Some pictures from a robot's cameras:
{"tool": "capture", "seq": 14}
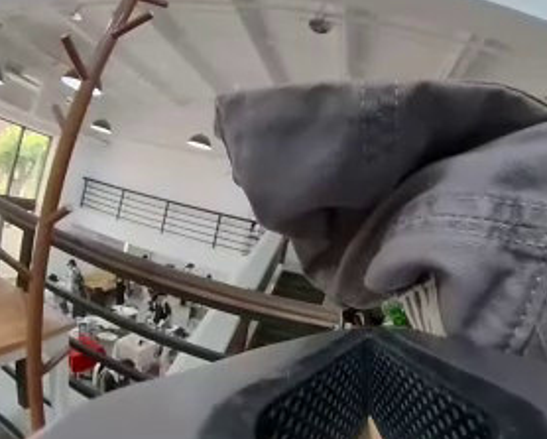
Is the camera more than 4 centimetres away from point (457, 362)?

yes

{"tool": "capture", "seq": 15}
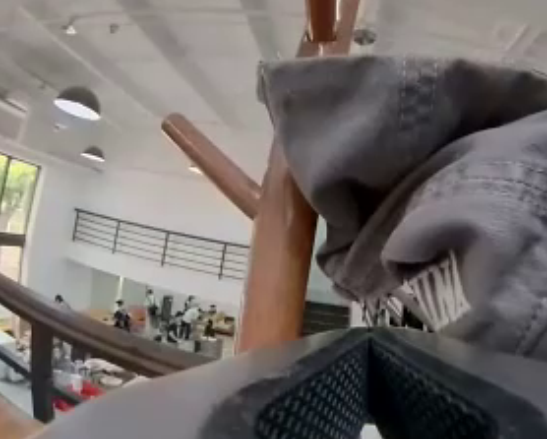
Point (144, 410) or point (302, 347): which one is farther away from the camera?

point (302, 347)

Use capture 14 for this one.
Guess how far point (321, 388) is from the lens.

around 8.2 centimetres

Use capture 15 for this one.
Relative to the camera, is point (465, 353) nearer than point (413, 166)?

yes

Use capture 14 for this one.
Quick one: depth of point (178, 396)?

around 7.5 centimetres

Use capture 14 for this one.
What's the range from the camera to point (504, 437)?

around 4.1 centimetres

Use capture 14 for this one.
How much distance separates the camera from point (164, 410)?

around 7.0 centimetres

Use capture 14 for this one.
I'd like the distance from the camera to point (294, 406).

around 7.4 centimetres

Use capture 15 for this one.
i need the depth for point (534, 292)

around 6.8 centimetres

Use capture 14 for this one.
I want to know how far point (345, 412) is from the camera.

around 9.1 centimetres

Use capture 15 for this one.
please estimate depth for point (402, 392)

around 8.1 centimetres

